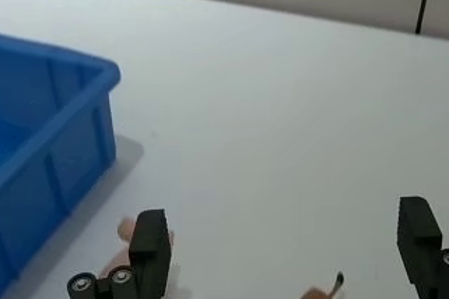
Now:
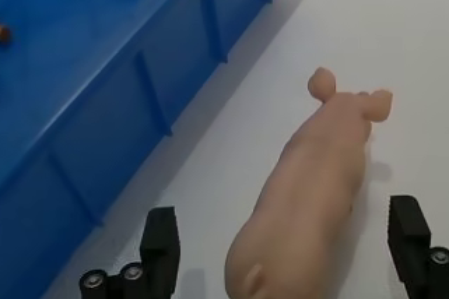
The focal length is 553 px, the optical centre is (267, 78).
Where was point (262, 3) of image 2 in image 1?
[104, 167]
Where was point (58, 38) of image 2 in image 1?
out of view
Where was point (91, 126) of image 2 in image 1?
out of view
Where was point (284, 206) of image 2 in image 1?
out of view
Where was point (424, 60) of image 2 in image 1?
[226, 204]
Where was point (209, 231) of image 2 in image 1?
out of view
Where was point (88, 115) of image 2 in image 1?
out of view
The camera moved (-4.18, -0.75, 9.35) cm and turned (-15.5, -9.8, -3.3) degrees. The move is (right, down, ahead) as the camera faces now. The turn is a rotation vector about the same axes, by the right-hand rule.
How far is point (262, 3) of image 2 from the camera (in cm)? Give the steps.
Match in image 1: (104, 167)
Lens distortion: small
Without the rotation = (104, 167) rotated by (15.5, 9.8, 3.3) degrees = (203, 9)
Shift in x = 203 - 262 = -59 px
Pixels from centre = 203 - 267 = -64 px
Depth = (focal length * move right - pixels from centre * move ahead) / shift = (553 * (-4.18) - (-64) * 9.35) / (-59) = (-2311.54 - (-598.4)) / (-59) = -1713.14 / (-59) = 29.0 cm
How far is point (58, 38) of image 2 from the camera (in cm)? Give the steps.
Match in image 1: out of view, so can't triangulate
Estimated depth: about 27.8 cm
